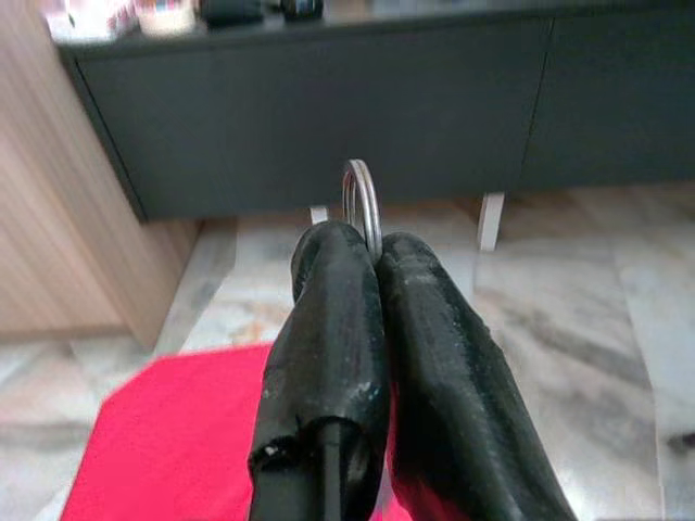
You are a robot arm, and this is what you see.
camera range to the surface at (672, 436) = 0.701 m
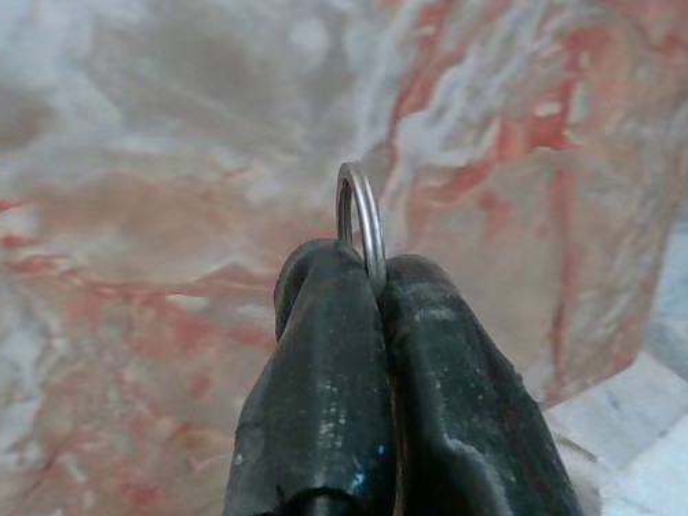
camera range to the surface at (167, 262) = 0.373 m
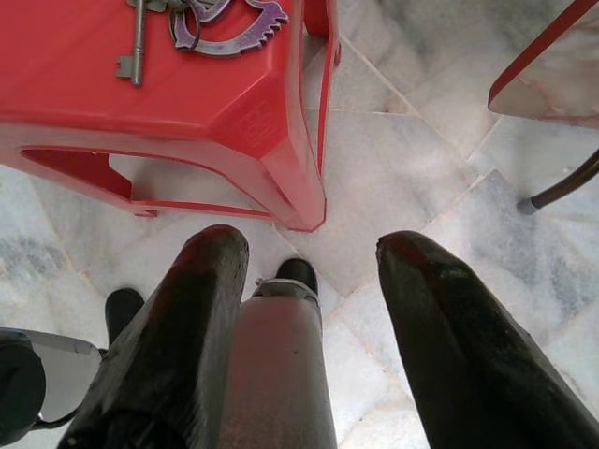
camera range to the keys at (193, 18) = 0.198 m
